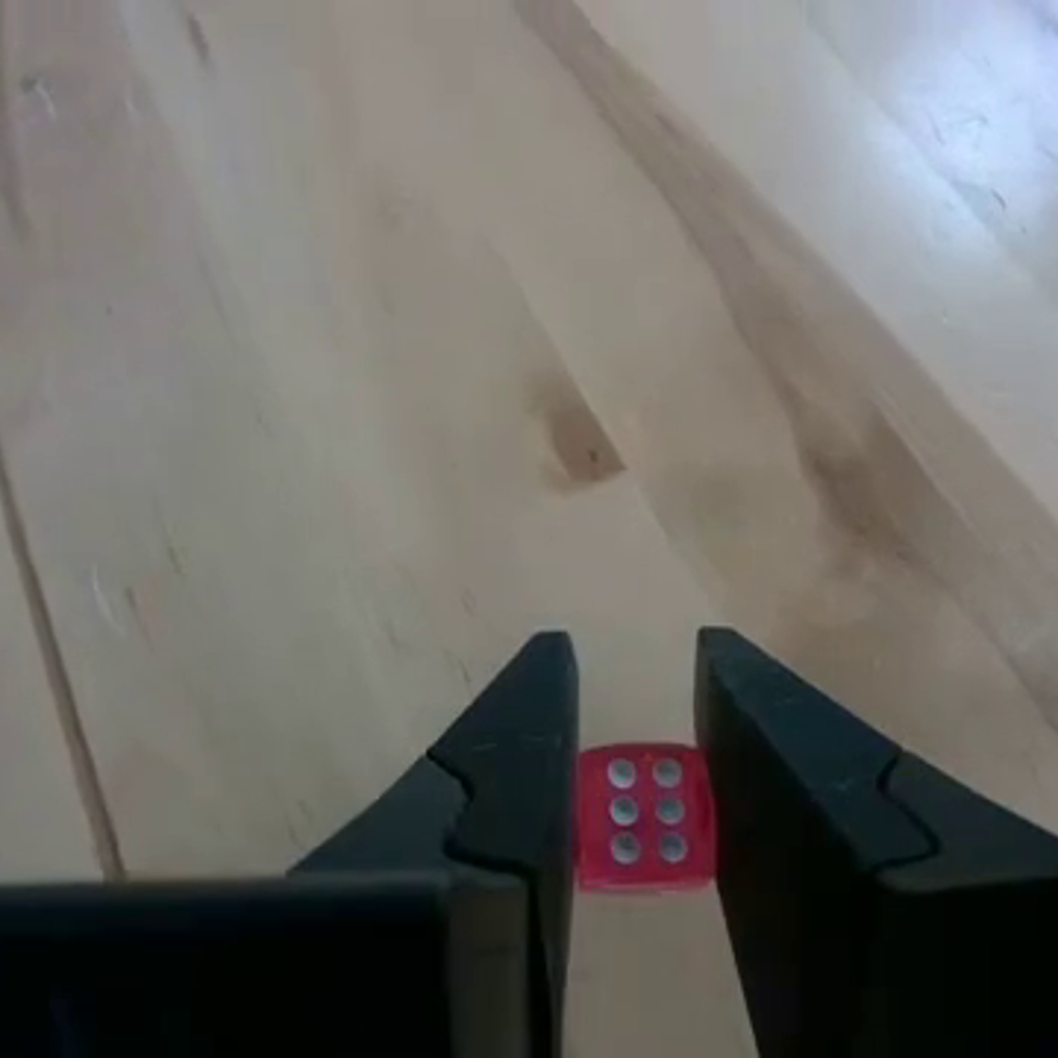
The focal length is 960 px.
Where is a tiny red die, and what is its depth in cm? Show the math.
Location: (645, 815)
Edges: (646, 745), (646, 889)
Span in pixels = 889 - 745 = 144 px
Physical span ~ 1.4 cm
Distance = focal length * physical span / span in pixels = 960 * 1.4 / 144 = 9.3 cm
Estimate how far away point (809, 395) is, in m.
0.160
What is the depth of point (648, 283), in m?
0.168
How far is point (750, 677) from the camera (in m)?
0.092
